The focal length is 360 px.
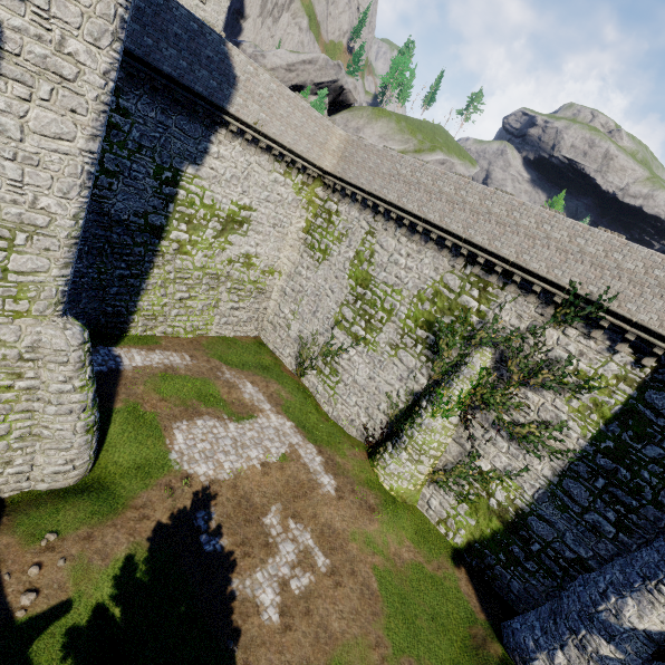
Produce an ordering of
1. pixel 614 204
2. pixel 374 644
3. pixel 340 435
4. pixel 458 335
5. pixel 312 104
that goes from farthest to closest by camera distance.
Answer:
1. pixel 614 204
2. pixel 312 104
3. pixel 340 435
4. pixel 458 335
5. pixel 374 644

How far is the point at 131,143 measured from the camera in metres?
16.9

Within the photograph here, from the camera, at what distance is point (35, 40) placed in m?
7.78

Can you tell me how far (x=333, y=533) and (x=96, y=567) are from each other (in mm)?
9027

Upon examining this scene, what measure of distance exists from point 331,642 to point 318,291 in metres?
18.8

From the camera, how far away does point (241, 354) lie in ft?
80.4

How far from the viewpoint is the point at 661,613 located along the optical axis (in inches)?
443

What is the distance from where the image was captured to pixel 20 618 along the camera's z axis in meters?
9.00

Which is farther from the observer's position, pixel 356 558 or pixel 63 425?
pixel 356 558

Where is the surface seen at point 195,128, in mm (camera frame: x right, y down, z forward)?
(-6892, -10253, 18321)

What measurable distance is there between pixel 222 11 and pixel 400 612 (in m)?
62.1

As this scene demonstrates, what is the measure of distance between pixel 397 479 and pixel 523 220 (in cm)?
1459

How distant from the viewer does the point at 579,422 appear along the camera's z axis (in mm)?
15413

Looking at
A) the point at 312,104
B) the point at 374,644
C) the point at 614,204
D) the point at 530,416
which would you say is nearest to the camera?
the point at 374,644

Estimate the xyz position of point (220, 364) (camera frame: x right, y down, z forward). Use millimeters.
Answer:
(-7003, 2009, 22340)

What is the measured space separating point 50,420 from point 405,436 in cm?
1555

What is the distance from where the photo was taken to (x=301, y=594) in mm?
13135

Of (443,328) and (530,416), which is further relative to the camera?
(443,328)

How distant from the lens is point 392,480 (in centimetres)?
1949

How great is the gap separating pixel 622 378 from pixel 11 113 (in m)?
21.3

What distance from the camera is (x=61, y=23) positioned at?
7897mm

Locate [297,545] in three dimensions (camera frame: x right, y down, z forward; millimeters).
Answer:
(-1469, 8910, 14760)
